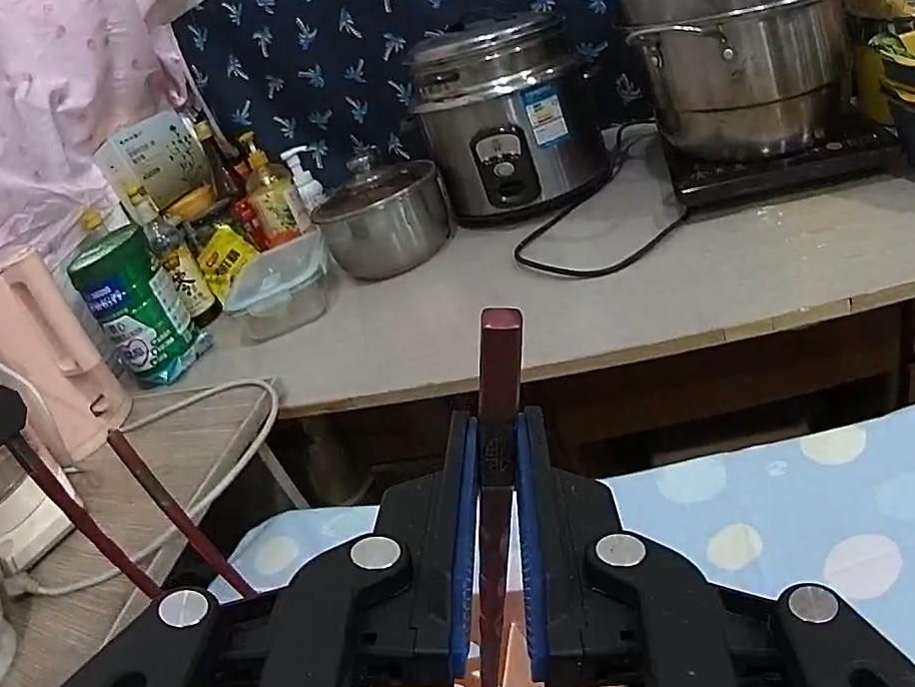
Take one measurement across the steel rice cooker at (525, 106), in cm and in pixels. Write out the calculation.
Actual size ≈ 22.2 cm
Opposite edges: (429, 144), (584, 83)
Apparent size = √((584 − 429)² + (144 − 83)²) = 167 px
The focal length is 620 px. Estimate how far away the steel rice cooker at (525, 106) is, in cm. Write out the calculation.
Distance from the camera = focal length × actual size / apparent size = 620 × 22.2 / 167 = 82.4 cm
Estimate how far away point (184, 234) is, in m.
0.931
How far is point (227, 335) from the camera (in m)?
0.851
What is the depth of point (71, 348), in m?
0.563
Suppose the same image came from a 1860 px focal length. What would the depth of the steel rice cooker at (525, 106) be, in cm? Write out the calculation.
Distance from the camera = focal length × actual size / apparent size = 1860 × 22.2 / 167 = 247.3 cm
